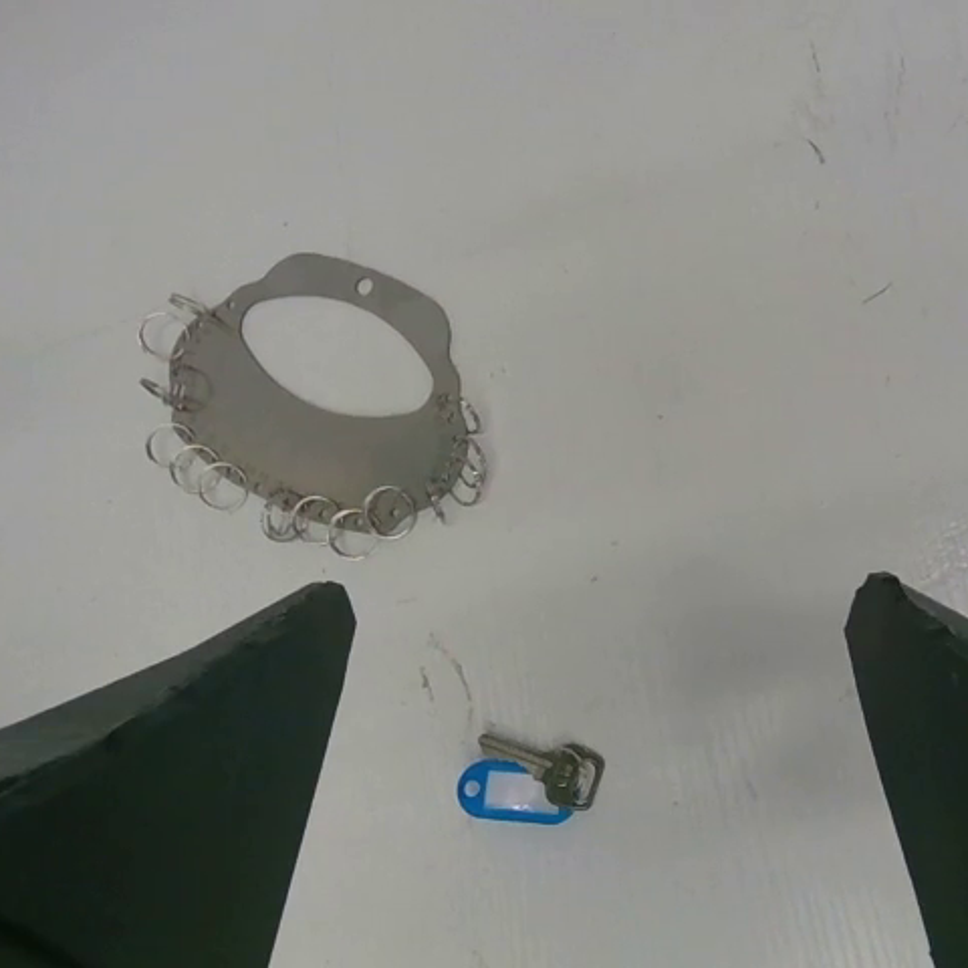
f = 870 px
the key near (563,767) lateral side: left
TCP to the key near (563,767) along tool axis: 5.4 cm
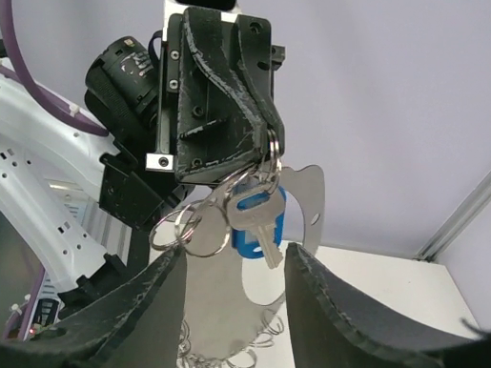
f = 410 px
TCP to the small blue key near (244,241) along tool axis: 1.7 cm
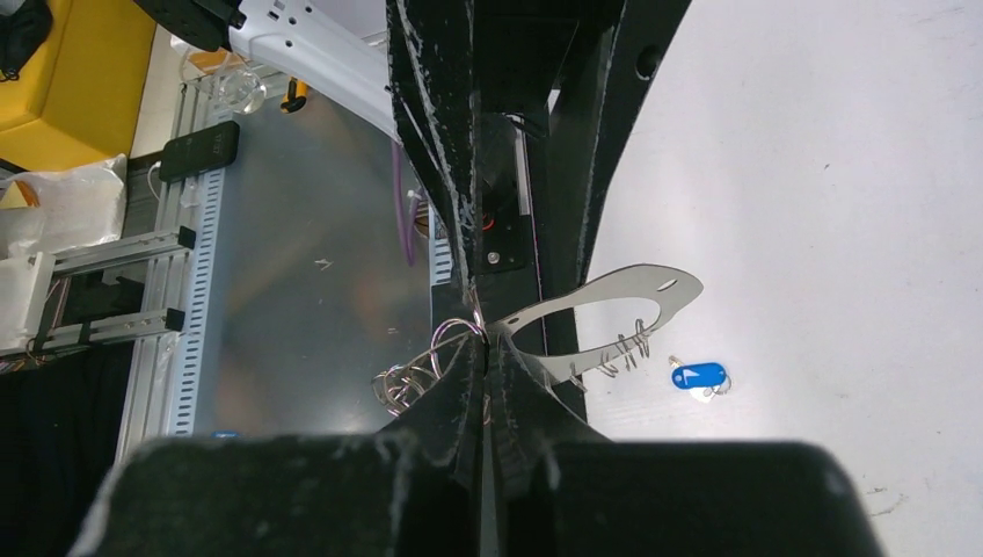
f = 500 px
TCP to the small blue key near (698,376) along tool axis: 15.3 cm
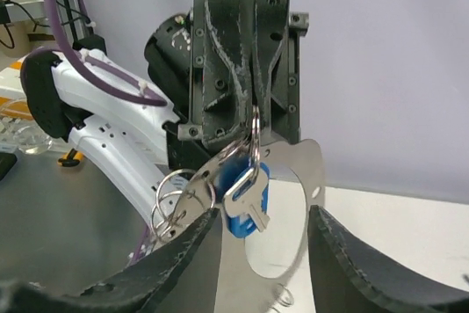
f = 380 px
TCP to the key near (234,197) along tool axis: 2.2 cm
